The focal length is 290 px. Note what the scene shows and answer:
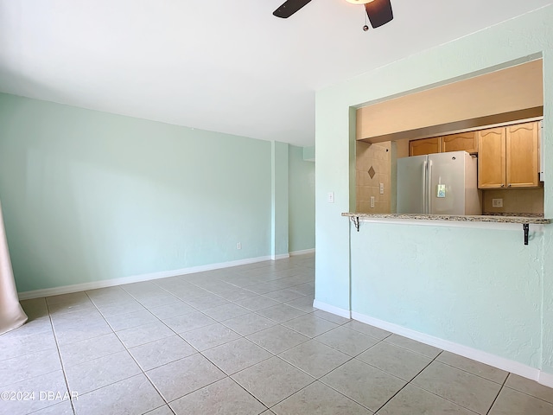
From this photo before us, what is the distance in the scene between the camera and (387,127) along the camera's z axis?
2721 millimetres

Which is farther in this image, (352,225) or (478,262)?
(352,225)

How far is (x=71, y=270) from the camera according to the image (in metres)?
3.80

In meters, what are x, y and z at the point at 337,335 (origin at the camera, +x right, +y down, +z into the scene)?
(0.53, 1.11, 2.54)

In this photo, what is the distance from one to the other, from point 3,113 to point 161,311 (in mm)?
2907

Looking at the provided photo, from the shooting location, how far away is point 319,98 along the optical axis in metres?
3.18

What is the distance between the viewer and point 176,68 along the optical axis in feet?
8.83

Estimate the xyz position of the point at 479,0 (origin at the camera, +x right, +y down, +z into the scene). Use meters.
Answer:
(1.22, -1.24, 1.76)

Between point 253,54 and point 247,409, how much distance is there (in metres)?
2.51

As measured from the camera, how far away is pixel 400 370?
2.01 metres

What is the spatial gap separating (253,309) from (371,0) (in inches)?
111

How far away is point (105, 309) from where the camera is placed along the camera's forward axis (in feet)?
10.5

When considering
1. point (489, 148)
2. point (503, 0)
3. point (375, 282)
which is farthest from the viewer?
point (489, 148)

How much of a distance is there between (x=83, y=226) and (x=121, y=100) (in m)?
1.70

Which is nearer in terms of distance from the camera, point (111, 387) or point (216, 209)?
point (111, 387)

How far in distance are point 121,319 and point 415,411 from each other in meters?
2.64

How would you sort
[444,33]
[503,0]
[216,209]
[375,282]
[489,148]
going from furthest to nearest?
[216,209], [489,148], [375,282], [444,33], [503,0]

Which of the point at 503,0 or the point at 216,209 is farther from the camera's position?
the point at 216,209

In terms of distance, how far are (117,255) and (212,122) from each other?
2.38m

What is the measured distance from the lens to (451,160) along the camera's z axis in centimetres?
362

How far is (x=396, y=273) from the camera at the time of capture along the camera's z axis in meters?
2.59

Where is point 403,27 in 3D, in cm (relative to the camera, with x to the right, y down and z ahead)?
(88, -125, 204)

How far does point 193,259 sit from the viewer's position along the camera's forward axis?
4.91 m
